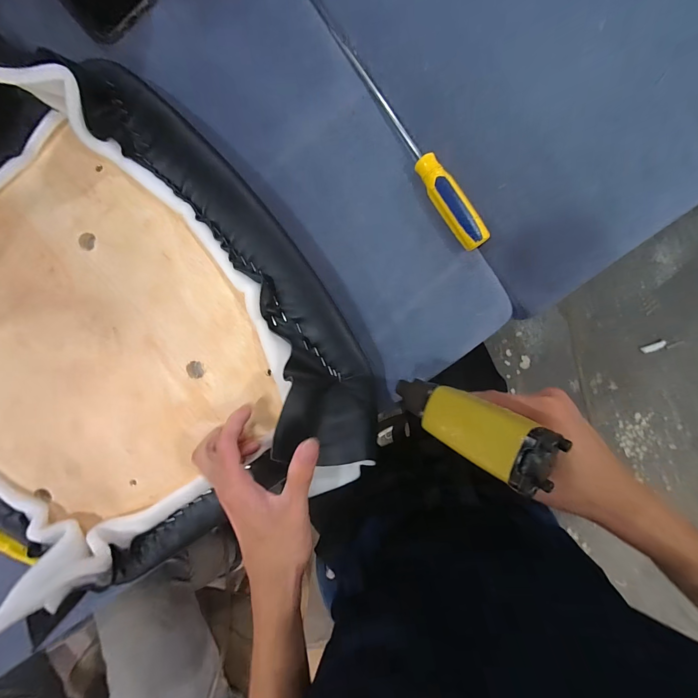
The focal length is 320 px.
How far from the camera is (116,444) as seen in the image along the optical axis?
13.64 inches

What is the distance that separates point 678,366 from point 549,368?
1.476 ft

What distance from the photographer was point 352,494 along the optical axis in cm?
45.9

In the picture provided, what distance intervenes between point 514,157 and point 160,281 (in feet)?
1.333

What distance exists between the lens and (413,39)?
0.359 m

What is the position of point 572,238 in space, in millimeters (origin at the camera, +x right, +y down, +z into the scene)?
(255, -126, 369)

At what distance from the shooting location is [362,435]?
31.7 centimetres

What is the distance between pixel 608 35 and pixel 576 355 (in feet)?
3.449

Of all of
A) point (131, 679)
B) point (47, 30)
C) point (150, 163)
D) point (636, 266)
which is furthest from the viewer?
point (636, 266)

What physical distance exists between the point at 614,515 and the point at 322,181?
1.335 ft

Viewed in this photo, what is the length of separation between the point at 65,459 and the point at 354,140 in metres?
0.474

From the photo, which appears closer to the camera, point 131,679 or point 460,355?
point 460,355

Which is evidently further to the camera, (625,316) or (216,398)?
(625,316)

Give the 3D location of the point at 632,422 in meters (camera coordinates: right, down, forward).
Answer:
(1.046, 0.272, 1.195)

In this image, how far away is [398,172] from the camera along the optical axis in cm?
37.0

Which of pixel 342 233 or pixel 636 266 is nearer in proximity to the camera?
pixel 342 233

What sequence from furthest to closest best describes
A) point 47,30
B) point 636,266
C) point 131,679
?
point 636,266
point 131,679
point 47,30

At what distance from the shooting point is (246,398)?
1.133 feet

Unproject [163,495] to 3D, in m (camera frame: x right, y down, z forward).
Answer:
(-0.206, 0.163, 0.359)

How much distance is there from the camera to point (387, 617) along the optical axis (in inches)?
14.89

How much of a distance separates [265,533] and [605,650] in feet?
1.020

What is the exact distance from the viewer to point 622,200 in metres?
0.362

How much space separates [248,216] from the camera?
0.330m
